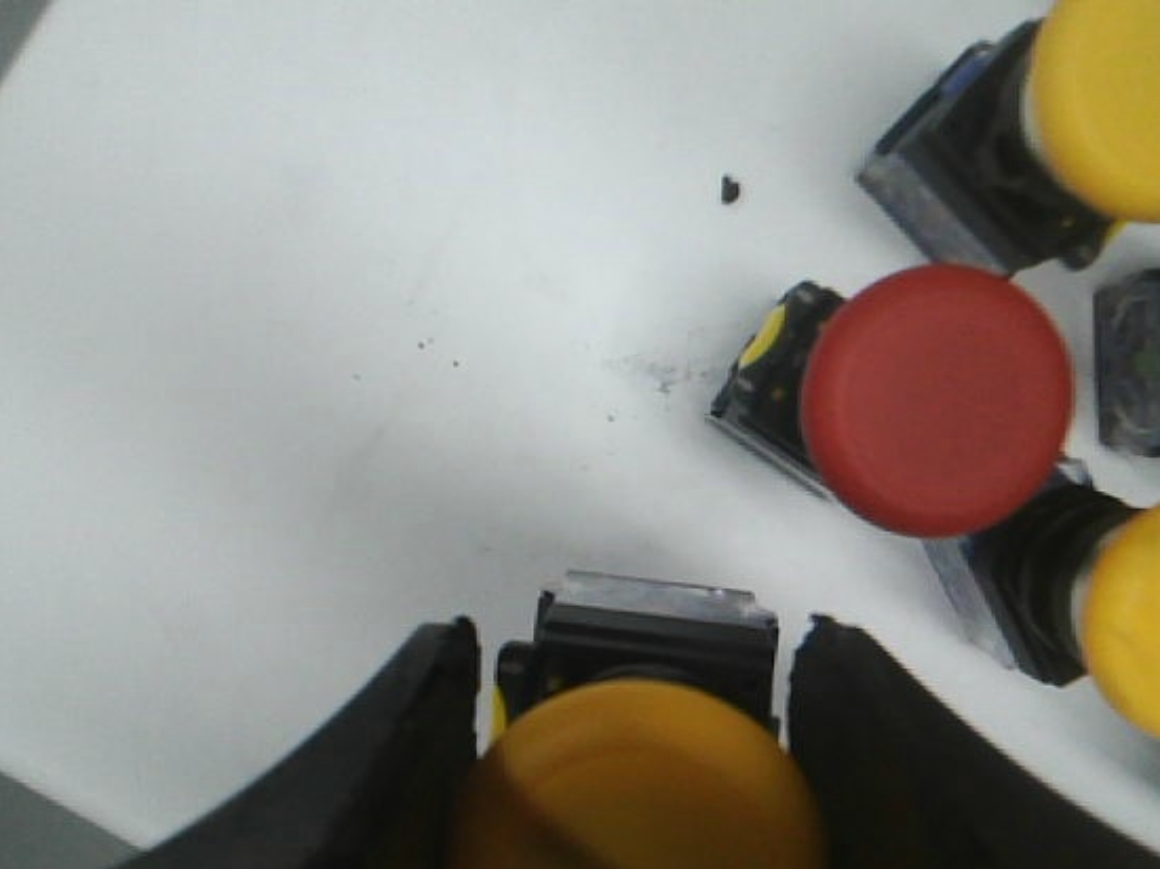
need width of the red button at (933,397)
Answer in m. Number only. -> 0.038
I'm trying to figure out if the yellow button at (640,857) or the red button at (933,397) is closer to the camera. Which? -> yellow button
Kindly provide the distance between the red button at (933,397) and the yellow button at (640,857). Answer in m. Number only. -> 0.076
